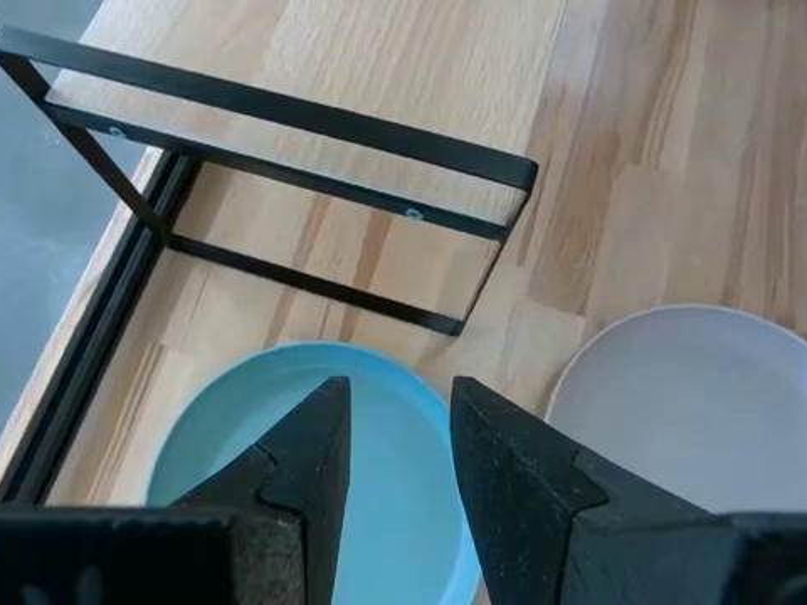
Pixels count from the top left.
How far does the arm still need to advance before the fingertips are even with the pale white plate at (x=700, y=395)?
~18.8 cm

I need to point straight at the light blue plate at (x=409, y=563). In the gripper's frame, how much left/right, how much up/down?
1.7 cm right / 17.8 cm down

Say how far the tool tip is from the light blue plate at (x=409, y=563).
~22.4 cm

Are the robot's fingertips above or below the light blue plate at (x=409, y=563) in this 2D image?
Above

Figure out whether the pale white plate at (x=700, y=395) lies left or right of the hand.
Right

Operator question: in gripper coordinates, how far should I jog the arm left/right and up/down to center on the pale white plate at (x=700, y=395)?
19.3 cm right / 10.4 cm down

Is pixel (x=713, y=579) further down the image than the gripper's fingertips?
Yes

